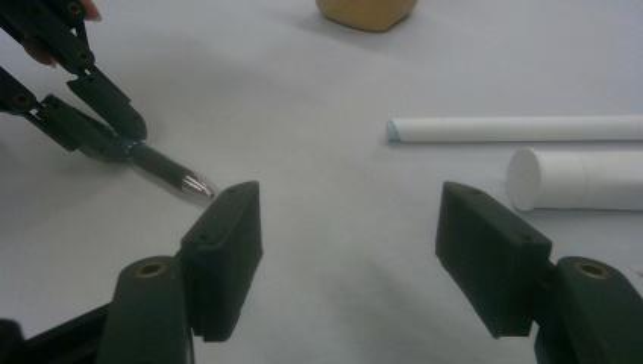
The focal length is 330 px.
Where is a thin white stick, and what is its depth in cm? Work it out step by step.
Position in the image: (523, 129)
Opposite edges: (514, 116), (514, 141)
Apparent span = 141 - 116 = 25 px
Physical span: about 1.3 cm
Depth = focal length * physical span / apparent span = 330 * 1.3 / 25 = 17.2 cm
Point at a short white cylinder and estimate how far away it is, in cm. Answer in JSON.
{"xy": [575, 179], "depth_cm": 13.2}
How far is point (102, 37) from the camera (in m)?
0.292
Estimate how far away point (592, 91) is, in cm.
19.7
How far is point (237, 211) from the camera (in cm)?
8.0
